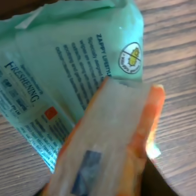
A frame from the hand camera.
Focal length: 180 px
Query: Tell me the distance from the viewpoint to the packet @ 113,135. Answer in mm.
Result: Roughly 69mm.
Query: distance camera the spot at pixel 16,150
Answer in mm.
Result: Roughly 127mm.
Query: Need depth of the spot at pixel 19,174 from the camera. Answer in mm.
Result: Roughly 142mm.
Query: Find the distance between the spot at pixel 150,11 and the camera. Answer in mm.
Result: Roughly 90mm.
Query: Range to the spot at pixel 27,56? Answer in mm.
Result: Roughly 65mm.
